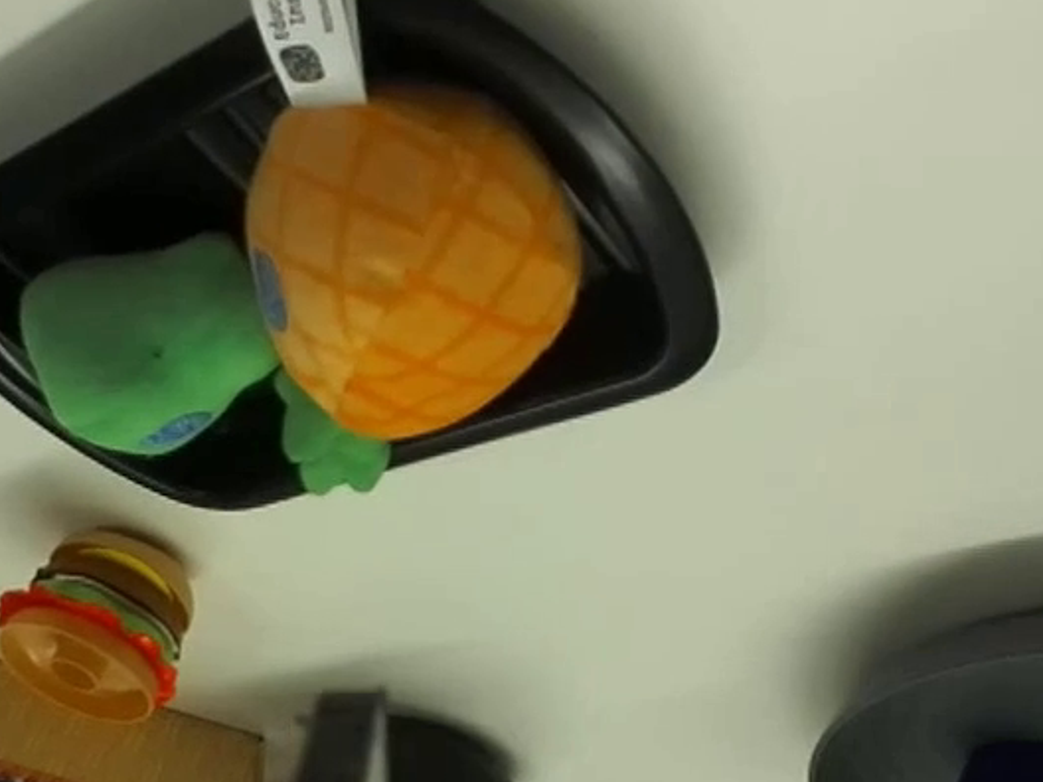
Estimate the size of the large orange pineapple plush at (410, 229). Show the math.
Actual size: about 8.1 cm
Edge pixels: (383, 92), (450, 423)
Size in pixels = sqrt((450 - 383)^2 + (423 - 92)^2) = 338 px
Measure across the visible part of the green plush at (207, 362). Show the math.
Actual size: about 6.0 cm
Edge pixels: (193, 437), (232, 242)
Size in pixels = sqrt((232 - 193)^2 + (437 - 242)^2) = 199 px
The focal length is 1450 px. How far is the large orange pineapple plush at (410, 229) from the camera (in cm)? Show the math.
Depth = focal length * actual size / size in pixels = 1450 * 8.1 / 338 = 34.7 cm
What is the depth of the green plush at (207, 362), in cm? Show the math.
Depth = focal length * actual size / size in pixels = 1450 * 6.0 / 199 = 43.7 cm
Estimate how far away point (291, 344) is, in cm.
34.8
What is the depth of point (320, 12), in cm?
31.6
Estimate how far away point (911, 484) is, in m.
0.480
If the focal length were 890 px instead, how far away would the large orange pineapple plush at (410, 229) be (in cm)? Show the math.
Depth = focal length * actual size / size in pixels = 890 * 8.1 / 338 = 21.3 cm
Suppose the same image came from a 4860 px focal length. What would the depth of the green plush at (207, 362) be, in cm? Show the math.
Depth = focal length * actual size / size in pixels = 4860 * 6.0 / 199 = 146.5 cm
